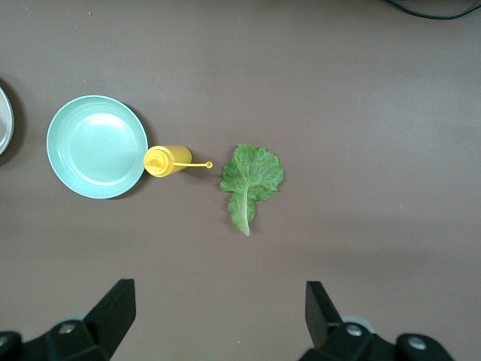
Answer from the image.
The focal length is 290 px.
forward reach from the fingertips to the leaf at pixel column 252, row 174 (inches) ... 16.2
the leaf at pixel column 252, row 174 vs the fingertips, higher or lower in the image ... higher
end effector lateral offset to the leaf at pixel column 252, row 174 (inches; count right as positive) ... 1.4
